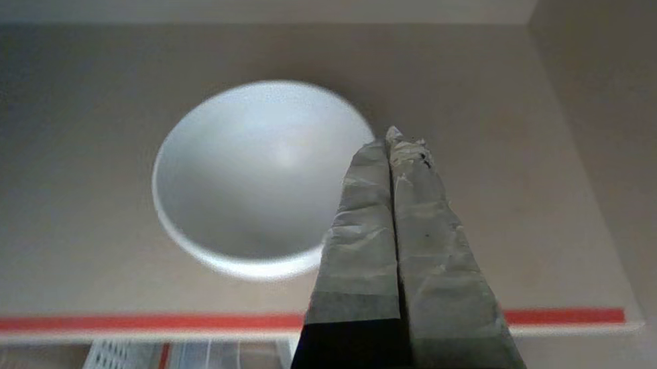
Estimate how far from the lens pixel (235, 56) is. Close to 14.7 in.
how far away is pixel (548, 320) from the camera in this shot Roughly 9.4 in.
How much distance separates the camera from pixel (204, 14)? The depth is 15.3 in.
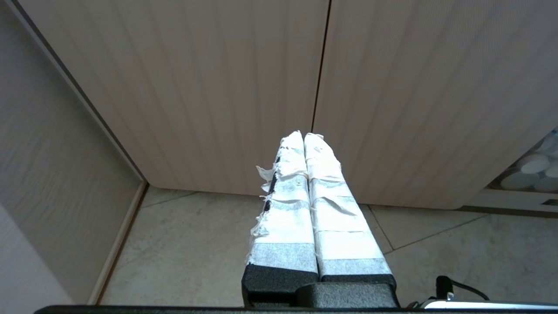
Estimate how far from the lens pixel (395, 164) is. Close to 24.4 in.
how far away is pixel (200, 200) from the camera in this shot Roughly 32.9 in.
How much distance separates the camera from pixel (37, 151)? The depth is 19.2 in.
